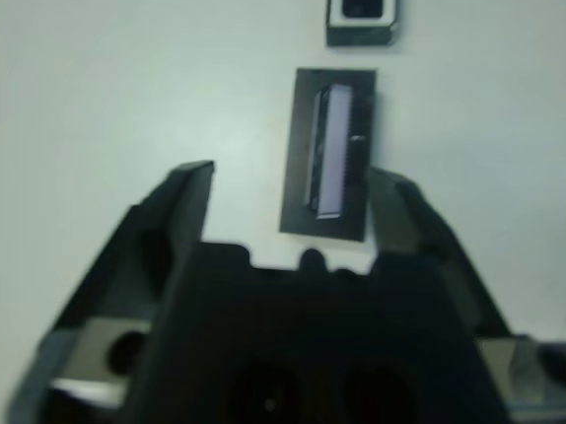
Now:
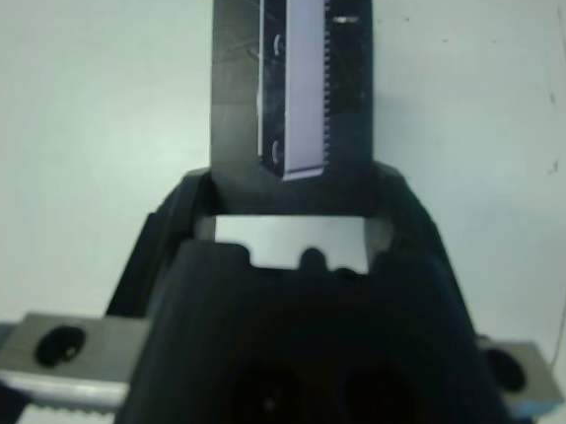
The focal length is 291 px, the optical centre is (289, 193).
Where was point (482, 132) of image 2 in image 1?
[518, 6]
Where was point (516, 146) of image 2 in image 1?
[553, 17]
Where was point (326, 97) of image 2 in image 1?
moved
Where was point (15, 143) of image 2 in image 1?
[116, 53]
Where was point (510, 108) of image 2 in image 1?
out of view
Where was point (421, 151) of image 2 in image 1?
[458, 27]
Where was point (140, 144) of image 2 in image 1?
[210, 45]
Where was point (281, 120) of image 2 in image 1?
moved
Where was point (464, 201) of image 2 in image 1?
[502, 68]
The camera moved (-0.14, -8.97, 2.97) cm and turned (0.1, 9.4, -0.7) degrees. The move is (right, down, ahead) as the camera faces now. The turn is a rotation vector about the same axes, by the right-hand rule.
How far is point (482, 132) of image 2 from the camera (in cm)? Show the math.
Match in image 1: (518, 6)
Lens distortion: too large to triangulate
Depth ≈ 19.8 cm
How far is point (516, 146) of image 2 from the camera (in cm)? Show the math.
Match in image 1: (553, 17)
Lens distortion: too large to triangulate
Depth ≈ 19.6 cm
